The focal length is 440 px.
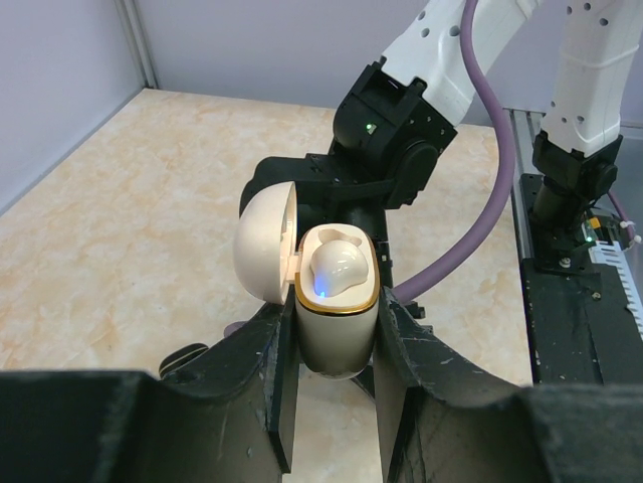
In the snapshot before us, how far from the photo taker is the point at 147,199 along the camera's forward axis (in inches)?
25.13

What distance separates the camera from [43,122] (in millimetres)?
699

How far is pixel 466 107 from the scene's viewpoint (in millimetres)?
314

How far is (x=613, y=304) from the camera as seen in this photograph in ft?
1.599

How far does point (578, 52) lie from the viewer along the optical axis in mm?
398

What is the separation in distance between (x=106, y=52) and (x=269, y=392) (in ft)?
2.988

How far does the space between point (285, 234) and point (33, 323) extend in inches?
19.62

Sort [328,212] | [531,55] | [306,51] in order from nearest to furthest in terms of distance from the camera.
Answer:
[328,212] < [531,55] < [306,51]

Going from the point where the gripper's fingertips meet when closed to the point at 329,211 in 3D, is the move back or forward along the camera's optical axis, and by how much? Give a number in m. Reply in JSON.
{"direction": "forward", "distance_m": 0.174}

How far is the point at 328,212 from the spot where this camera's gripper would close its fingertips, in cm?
17.9

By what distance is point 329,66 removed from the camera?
83.4 centimetres

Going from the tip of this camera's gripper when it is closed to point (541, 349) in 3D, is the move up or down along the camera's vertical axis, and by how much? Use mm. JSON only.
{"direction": "down", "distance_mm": 96}

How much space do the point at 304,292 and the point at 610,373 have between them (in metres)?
0.453

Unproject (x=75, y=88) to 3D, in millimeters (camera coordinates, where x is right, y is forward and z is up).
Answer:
(-422, 753, 263)

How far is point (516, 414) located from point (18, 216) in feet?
2.395

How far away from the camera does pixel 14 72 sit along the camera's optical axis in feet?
2.095

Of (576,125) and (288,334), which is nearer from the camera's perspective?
(288,334)

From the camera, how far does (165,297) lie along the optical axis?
513 mm

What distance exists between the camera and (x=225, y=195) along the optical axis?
2.114 ft

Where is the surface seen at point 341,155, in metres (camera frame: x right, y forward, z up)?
(0.016, 0.347, 0.069)

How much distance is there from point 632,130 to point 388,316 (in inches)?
34.36

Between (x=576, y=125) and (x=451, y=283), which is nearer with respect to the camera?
(x=576, y=125)

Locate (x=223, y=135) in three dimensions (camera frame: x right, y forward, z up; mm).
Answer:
(-170, 760, 184)

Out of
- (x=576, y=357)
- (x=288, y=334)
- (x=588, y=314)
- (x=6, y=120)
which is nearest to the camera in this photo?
(x=288, y=334)

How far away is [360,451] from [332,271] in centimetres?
33.4

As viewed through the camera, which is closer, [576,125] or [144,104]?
[576,125]

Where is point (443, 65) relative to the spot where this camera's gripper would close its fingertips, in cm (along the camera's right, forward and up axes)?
(7.8, 14.1, 13.8)
